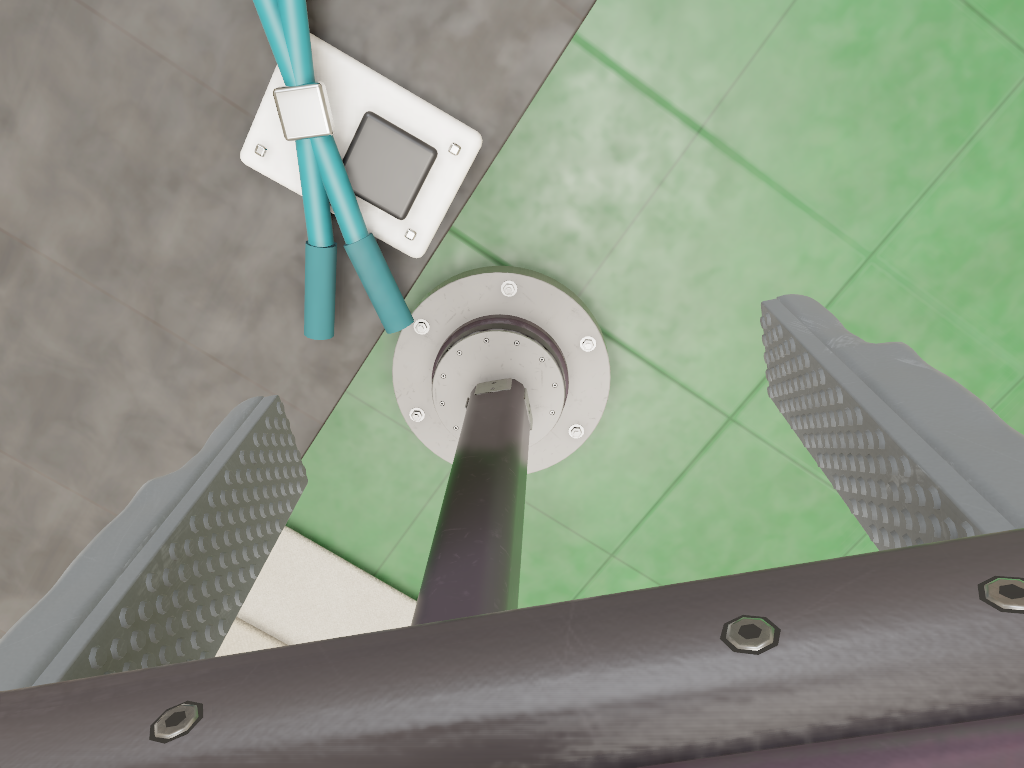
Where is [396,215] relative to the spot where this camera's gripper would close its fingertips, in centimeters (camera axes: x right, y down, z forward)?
(-7.4, -10.8, 31.2)

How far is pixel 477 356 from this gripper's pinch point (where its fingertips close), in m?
1.049

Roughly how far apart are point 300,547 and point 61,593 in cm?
142.3

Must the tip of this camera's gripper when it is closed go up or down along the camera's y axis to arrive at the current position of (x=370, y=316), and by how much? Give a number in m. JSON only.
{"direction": "up", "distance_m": 0.049}

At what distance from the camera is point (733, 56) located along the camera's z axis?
1160 millimetres

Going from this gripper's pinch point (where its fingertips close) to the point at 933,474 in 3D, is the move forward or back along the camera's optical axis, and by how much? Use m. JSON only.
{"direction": "back", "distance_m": 0.085}

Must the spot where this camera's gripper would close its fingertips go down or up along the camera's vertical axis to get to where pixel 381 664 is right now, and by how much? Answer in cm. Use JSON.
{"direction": "down", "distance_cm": 2.3}

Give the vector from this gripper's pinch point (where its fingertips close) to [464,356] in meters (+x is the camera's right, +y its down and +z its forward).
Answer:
(-0.076, -0.045, 1.048)

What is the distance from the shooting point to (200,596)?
136 millimetres

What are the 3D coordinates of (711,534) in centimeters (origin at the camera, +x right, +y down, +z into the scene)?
(36.3, 27.4, 145.3)

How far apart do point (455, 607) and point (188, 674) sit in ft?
2.177

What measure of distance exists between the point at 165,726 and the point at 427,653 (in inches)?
0.93

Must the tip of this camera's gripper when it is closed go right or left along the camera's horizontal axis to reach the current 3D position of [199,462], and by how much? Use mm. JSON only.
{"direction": "left", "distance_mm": 63}

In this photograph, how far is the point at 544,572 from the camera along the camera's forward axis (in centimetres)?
150.1

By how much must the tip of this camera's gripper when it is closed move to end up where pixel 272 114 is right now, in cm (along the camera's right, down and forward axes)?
(-14.8, -16.7, 30.1)

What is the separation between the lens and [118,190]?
522mm

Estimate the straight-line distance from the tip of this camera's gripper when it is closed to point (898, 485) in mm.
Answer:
91

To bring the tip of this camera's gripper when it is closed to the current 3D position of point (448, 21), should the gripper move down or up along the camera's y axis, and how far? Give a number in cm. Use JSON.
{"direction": "up", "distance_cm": 21.8}

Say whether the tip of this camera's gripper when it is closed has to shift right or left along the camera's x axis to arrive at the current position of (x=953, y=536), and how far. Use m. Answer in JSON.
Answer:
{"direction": "right", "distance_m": 0.050}

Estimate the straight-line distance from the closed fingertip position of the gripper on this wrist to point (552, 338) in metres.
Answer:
1.098
